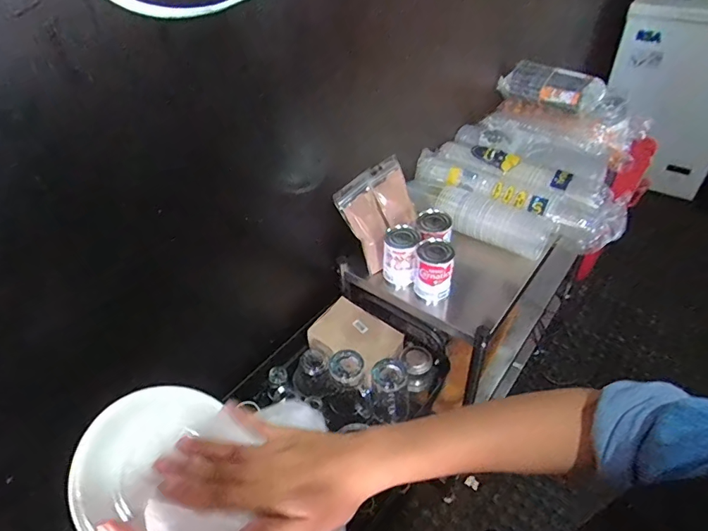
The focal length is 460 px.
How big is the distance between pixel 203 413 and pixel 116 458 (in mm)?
72

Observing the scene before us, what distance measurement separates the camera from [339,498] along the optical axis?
35.2 cm

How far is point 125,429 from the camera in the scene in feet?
1.141

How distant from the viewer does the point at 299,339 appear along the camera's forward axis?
3.133 feet

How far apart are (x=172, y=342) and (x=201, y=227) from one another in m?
0.201

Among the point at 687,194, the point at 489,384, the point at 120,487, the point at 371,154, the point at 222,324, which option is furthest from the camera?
the point at 687,194

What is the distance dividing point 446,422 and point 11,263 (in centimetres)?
46.6

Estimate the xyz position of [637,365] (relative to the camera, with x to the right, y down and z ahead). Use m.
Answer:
(1.021, 0.362, 1.645)

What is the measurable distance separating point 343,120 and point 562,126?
65.0cm

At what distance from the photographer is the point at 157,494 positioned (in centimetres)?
33.6

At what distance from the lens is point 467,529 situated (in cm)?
55.2

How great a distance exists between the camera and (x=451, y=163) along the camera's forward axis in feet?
3.668

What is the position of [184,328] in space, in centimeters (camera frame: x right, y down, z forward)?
(-29.2, 10.8, 78.5)

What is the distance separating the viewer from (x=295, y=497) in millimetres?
348

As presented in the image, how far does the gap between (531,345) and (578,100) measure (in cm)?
80.0

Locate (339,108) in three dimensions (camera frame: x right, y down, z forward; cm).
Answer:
(-3.1, -33.1, 95.7)

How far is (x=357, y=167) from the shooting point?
1025 mm

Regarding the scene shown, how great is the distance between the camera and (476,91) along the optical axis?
127.5 centimetres

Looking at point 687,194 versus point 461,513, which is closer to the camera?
point 461,513

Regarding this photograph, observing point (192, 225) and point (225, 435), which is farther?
point (192, 225)

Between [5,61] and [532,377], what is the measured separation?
1620mm

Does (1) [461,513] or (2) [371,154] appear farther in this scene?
(2) [371,154]

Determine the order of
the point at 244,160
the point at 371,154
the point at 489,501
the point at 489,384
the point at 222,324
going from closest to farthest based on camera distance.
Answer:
1. the point at 489,501
2. the point at 244,160
3. the point at 222,324
4. the point at 371,154
5. the point at 489,384
